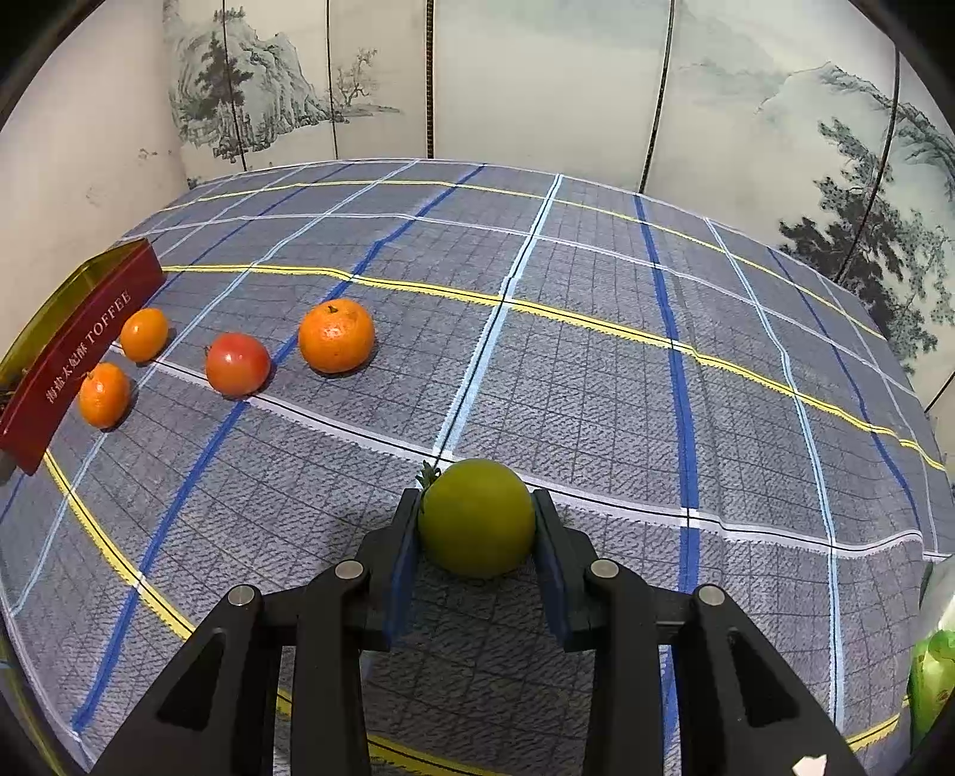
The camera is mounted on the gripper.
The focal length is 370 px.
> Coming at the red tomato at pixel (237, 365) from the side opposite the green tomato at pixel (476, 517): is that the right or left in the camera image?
Left
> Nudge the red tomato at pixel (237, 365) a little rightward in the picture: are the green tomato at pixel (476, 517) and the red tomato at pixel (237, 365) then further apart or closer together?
Closer together
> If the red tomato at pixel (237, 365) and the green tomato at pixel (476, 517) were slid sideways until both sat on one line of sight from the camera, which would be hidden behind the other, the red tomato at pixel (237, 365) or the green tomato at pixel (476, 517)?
The red tomato
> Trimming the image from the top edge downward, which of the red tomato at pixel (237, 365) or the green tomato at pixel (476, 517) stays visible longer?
The green tomato
